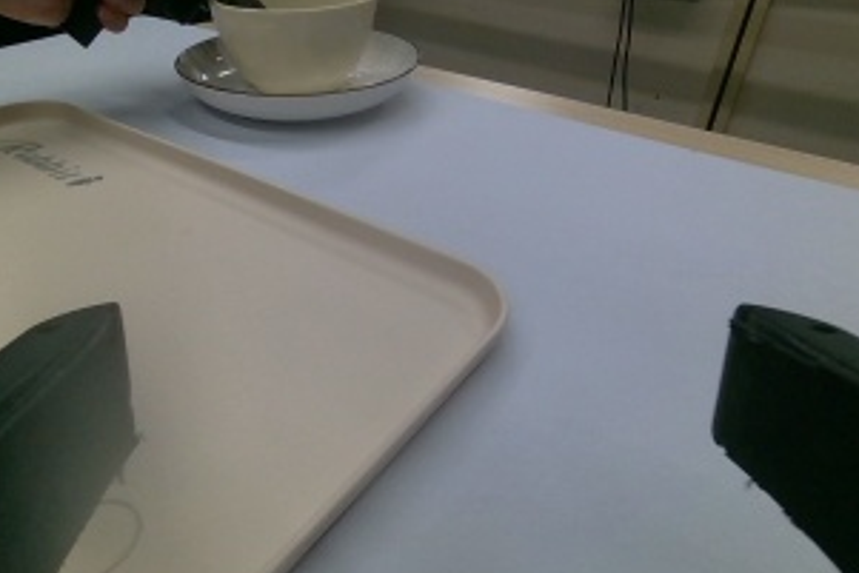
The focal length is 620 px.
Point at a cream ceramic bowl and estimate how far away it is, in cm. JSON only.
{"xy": [295, 44], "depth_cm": 40.6}
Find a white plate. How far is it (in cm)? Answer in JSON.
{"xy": [224, 92], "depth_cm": 40.0}
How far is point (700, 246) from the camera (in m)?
0.302
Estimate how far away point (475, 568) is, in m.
0.171
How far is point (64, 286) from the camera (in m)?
0.272
